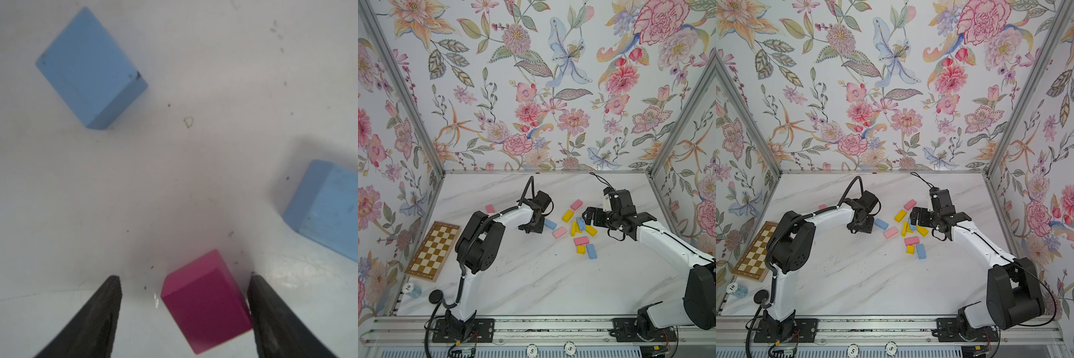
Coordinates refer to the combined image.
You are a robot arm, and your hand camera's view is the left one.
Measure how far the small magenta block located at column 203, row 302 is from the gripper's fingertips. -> Approx. 14 mm
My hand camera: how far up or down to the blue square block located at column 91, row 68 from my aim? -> Up 87 mm
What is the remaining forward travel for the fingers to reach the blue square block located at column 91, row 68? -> Approx. 22 mm
